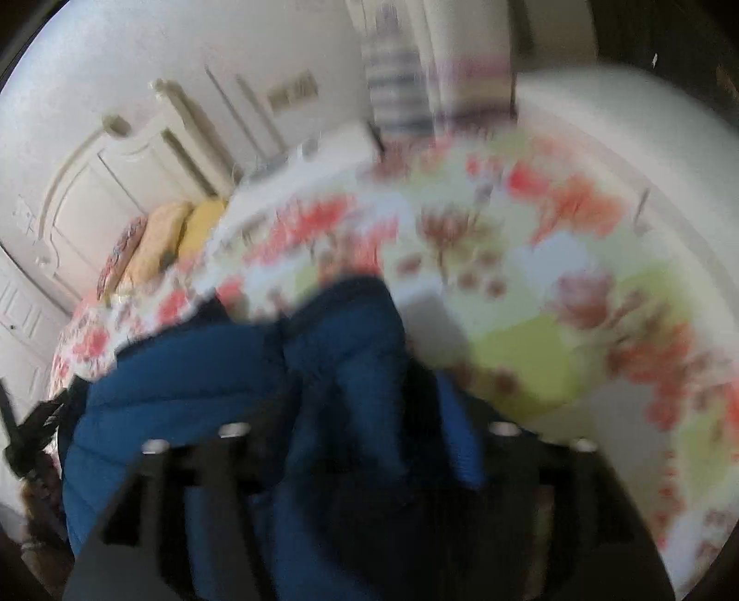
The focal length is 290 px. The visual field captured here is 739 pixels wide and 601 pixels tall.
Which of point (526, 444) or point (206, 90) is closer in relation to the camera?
point (526, 444)

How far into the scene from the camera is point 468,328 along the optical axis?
17.4cm

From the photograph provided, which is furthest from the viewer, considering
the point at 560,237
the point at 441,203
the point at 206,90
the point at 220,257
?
the point at 206,90

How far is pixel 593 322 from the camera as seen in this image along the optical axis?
0.465ft

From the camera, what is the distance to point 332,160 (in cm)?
72.5

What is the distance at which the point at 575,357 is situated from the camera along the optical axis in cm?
13.6

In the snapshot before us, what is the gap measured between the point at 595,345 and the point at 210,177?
118.0cm

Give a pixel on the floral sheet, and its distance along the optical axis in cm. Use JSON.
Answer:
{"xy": [554, 296], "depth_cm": 16.3}

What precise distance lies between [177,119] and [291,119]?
1.396ft

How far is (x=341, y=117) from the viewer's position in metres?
0.87

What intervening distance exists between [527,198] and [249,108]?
991mm

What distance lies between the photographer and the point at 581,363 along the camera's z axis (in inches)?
5.24

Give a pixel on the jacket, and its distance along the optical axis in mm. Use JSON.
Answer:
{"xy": [176, 384], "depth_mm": 155}

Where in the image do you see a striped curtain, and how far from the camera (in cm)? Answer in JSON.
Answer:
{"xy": [397, 93], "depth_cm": 55.7}

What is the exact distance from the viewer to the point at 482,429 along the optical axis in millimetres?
78

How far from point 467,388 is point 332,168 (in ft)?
2.28

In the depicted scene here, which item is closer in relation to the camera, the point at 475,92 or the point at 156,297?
the point at 475,92

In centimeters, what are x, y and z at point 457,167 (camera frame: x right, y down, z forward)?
(9.7, -15.1, 27.9)

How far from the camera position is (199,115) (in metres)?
0.73

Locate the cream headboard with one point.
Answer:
(116,157)

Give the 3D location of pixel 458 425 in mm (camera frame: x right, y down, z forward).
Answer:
(30, 40, 86)
